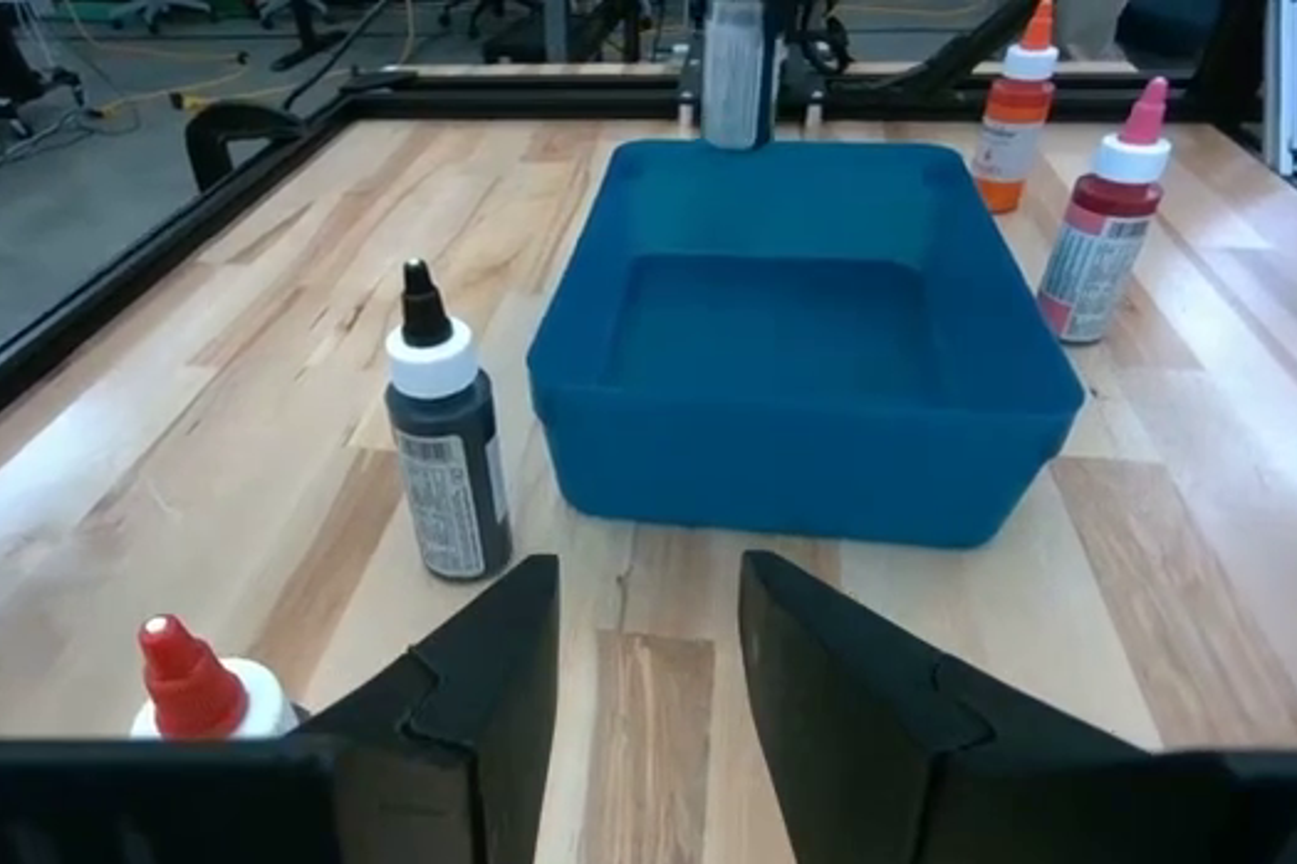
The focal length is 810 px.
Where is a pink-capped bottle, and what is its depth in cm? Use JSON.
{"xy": [1117, 194], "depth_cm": 35.2}
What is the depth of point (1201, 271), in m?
0.442
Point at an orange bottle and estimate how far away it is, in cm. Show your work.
Position in the image: (1025, 90)
Edge pixels: (988, 97), (1048, 114)
Apparent span = sqrt((1048 - 988)^2 + (114 - 97)^2) = 62 px
True span: about 3.7 cm
Distance from the camera = focal length * true span / apparent span = 810 * 3.7 / 62 = 48.3 cm
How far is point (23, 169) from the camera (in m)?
3.136
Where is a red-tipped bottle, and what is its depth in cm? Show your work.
Position in the image: (216, 696)
Edge pixels: (143, 675), (282, 685)
Apparent span = sqrt((282 - 143)^2 + (685 - 675)^2) = 139 px
True span: about 2.4 cm
Distance from the camera = focal length * true span / apparent span = 810 * 2.4 / 139 = 14.0 cm
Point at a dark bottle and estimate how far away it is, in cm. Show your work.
Position in the image: (441, 394)
Edge pixels: (392, 427), (493, 412)
Apparent span = sqrt((493 - 392)^2 + (427 - 412)^2) = 102 px
True span: about 3.3 cm
Distance from the camera = focal length * true span / apparent span = 810 * 3.3 / 102 = 26.2 cm
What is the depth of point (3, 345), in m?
0.418
